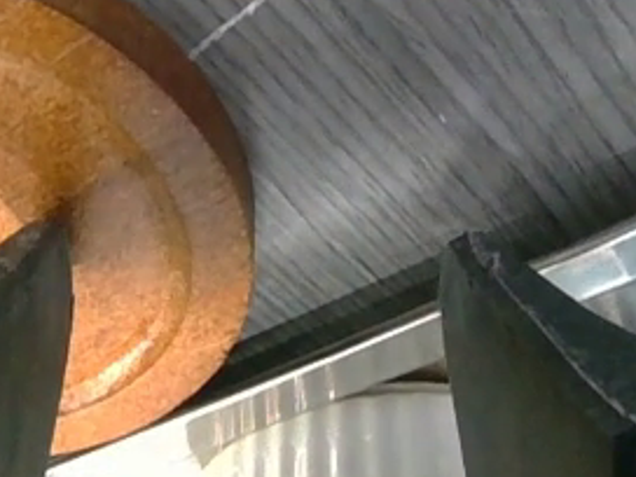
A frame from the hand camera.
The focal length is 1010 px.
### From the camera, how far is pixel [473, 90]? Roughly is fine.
14 centimeters

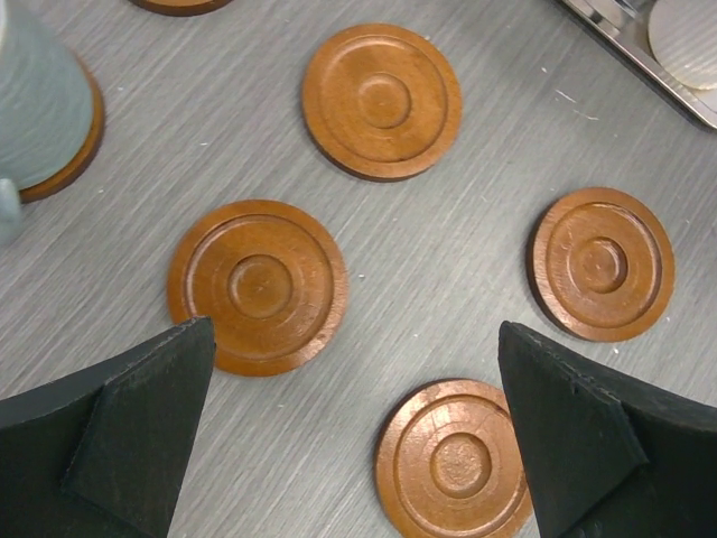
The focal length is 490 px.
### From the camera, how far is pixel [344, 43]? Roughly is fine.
33 centimeters

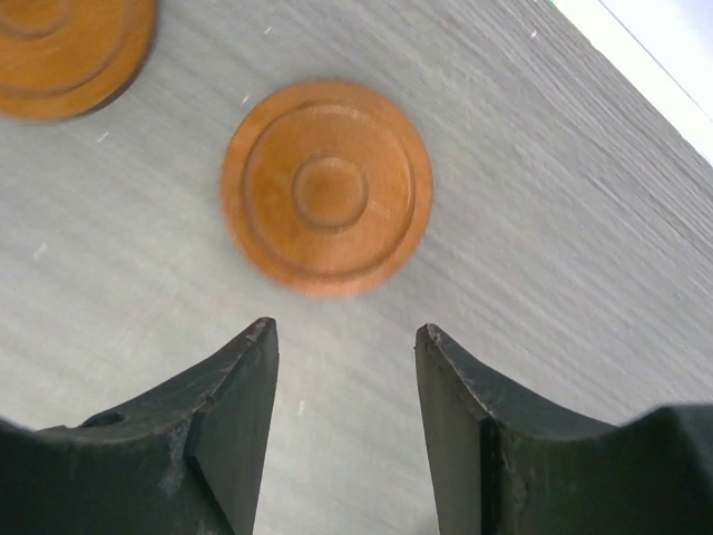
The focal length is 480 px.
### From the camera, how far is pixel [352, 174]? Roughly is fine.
25 centimeters

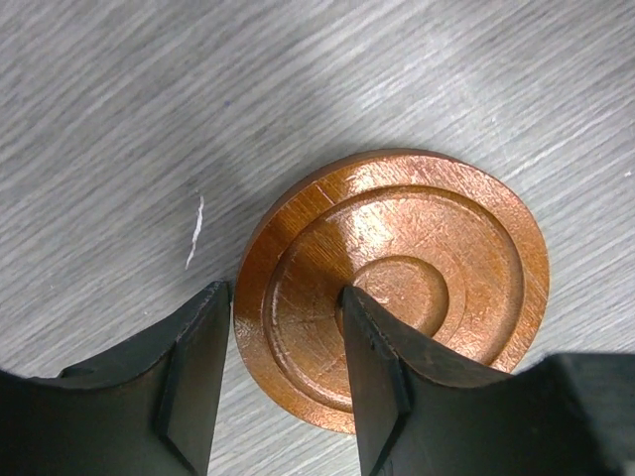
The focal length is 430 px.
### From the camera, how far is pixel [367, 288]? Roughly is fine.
15 centimeters

